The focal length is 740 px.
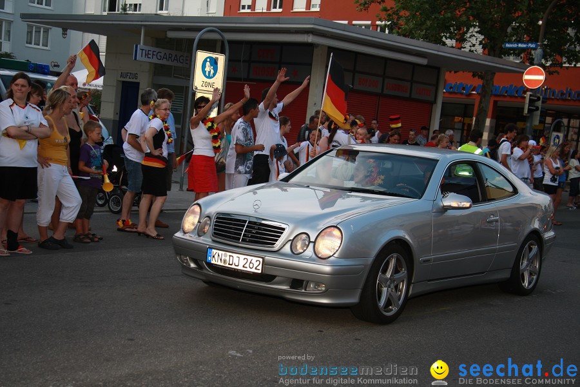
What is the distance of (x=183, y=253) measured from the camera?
20.7ft

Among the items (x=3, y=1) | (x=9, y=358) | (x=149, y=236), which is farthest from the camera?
(x=3, y=1)

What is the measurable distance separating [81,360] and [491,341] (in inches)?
128

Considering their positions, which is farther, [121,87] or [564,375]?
[121,87]

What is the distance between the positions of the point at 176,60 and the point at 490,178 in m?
15.4

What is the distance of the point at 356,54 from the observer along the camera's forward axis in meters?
24.0

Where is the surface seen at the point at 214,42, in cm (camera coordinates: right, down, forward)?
(-261, -520, 2555)

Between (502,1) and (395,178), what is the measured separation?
27.2 meters

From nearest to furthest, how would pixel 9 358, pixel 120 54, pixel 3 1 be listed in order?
pixel 9 358 < pixel 120 54 < pixel 3 1

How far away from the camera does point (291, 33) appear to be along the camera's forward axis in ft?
66.6

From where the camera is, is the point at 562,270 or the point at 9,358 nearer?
the point at 9,358

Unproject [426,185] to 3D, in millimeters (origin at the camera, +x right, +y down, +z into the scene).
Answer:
(1262, -75, 6852)

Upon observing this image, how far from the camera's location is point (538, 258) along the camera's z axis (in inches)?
331

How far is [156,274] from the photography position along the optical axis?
7543 mm

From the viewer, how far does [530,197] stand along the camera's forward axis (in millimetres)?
8305

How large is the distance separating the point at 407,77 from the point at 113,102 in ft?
35.4

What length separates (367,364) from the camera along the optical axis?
5.01 m

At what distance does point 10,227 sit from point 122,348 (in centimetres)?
359

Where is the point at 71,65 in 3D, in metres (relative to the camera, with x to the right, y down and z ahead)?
(-2.91, -1.70, 9.84)

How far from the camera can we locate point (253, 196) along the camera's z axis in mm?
6488

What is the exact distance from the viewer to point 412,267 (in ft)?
20.8

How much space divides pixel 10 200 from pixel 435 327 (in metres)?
4.59
